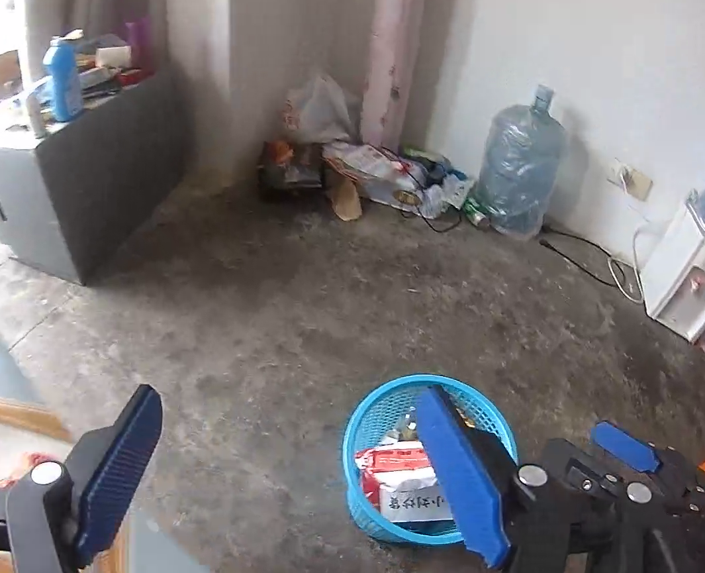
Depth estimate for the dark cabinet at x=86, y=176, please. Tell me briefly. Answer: 0.762 m from the camera.
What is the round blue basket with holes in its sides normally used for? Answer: Holding rubbish
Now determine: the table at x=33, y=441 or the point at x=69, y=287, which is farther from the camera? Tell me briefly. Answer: The point at x=69, y=287.
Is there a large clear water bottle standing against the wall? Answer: Yes, a large clear water bottle stands against the wall.
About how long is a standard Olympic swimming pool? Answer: A standard Olympic swimming pool is 50 metres long.
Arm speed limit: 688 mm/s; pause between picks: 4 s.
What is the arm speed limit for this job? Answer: The arm speed limit is 688 mm/s.
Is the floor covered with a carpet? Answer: No, it is bare.
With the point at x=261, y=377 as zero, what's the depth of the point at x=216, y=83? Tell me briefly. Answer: Around 0.274 m, I think.
